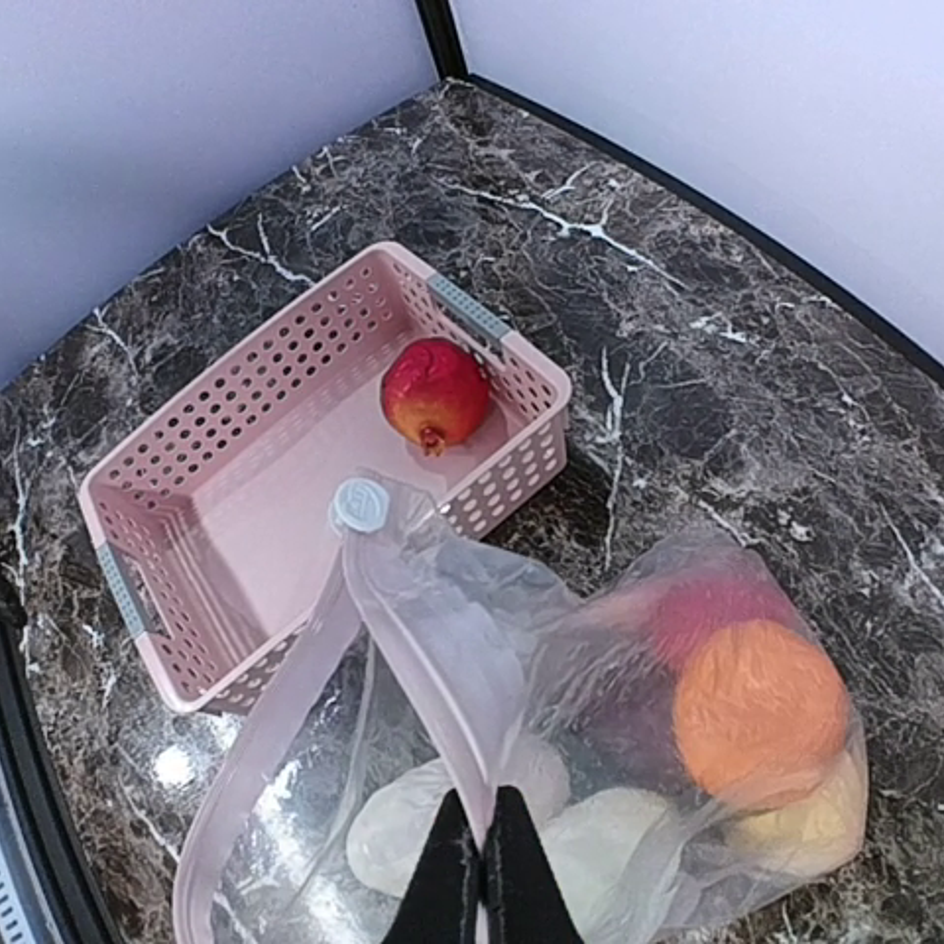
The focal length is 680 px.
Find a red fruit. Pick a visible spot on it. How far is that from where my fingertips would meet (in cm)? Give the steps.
Where the fingertips would meet: pixel (483, 815), depth ≈ 9.4 cm
Red fruit: pixel (437, 392), depth ≈ 42.2 cm
Forward = object depth - fingertip depth = 42.2 - 9.4 = 32.8 cm
Right of the fingertips ≈ -2.8 cm
Down from the fingertips ≈ -10.3 cm
Straight-line distance = sqrt(forward^2 + right^2 + down^2) = sqrt(32.8^2 + (-2.8)^2 + (-10.3)^2) = 34.5 cm
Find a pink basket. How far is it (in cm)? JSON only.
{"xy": [235, 364], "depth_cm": 45.4}
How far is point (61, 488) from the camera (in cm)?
54.3
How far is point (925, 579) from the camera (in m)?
0.354
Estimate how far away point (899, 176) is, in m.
0.368
